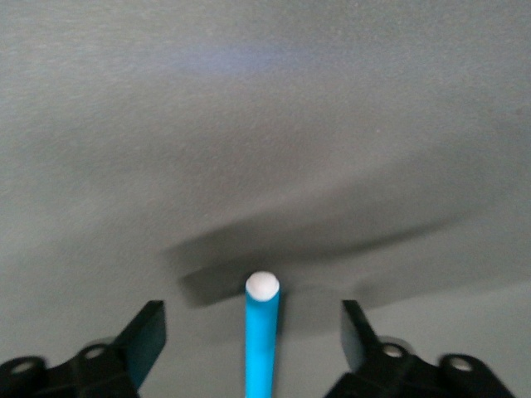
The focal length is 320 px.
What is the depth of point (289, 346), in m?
0.170
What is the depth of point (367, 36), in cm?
9.9
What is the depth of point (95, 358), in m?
0.106
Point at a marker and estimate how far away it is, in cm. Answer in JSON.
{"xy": [262, 286], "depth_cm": 13.8}
